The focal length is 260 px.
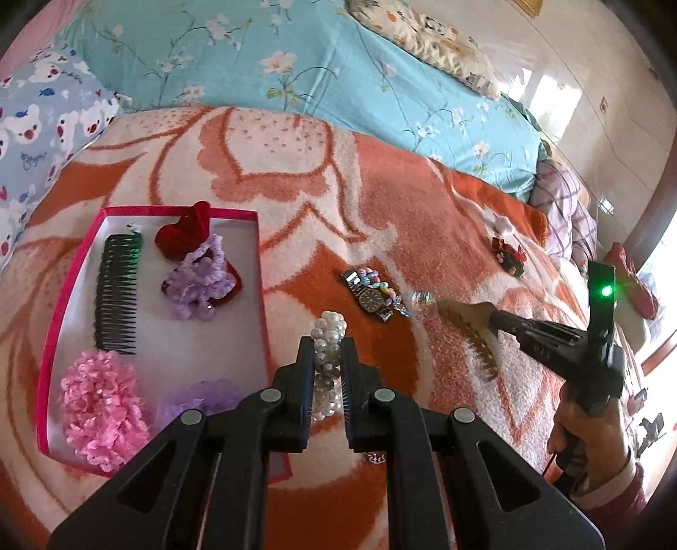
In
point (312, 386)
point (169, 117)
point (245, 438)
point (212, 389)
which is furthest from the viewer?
point (169, 117)

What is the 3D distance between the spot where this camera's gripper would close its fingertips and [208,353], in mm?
134

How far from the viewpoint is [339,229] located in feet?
1.295

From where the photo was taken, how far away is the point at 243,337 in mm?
230

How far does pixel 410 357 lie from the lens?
280mm

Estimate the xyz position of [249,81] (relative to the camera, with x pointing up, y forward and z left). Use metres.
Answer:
(0.377, 0.381, 0.147)

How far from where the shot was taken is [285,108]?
17.53 inches

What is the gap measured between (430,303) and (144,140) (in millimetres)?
546

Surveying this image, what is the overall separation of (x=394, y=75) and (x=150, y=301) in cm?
59.5

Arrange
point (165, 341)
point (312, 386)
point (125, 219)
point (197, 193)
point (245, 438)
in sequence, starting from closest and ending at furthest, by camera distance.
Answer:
1. point (245, 438)
2. point (312, 386)
3. point (165, 341)
4. point (125, 219)
5. point (197, 193)

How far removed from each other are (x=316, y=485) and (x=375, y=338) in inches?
6.94

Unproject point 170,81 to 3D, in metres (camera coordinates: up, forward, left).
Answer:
(0.385, 0.333, 0.305)

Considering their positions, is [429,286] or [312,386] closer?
[312,386]

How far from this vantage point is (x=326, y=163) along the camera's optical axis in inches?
17.96

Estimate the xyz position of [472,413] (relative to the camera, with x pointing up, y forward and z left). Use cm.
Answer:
(-4.1, 6.2, -4.4)

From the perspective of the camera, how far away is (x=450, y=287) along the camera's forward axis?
14.22 inches

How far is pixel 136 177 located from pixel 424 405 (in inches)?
19.55

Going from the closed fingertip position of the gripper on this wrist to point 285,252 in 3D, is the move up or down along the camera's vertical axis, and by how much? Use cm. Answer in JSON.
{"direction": "up", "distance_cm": 6.5}

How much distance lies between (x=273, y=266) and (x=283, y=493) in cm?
23.7

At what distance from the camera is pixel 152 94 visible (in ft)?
1.119

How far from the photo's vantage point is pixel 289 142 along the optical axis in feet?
1.438

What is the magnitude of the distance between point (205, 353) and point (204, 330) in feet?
0.077

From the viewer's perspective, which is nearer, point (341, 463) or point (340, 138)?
point (341, 463)

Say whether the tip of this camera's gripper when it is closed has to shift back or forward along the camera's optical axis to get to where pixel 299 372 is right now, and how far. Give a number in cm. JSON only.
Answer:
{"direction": "back", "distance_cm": 4.0}

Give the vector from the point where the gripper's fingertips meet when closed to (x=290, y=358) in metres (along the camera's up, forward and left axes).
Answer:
(-0.042, 0.106, 0.033)

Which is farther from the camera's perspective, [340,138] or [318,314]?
[340,138]

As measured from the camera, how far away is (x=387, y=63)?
1.303 feet
